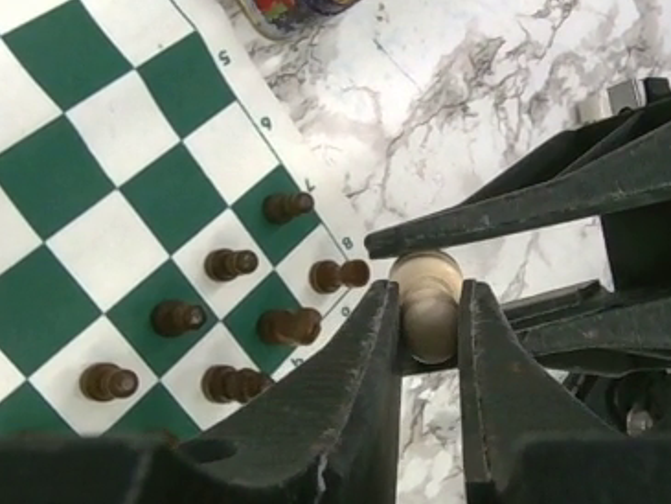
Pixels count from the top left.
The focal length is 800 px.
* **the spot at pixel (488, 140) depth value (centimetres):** 50
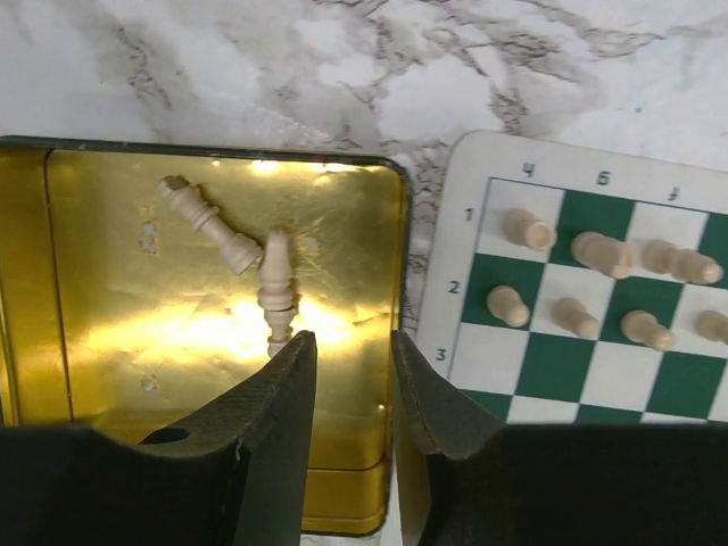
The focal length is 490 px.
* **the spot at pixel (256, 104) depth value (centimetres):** 23
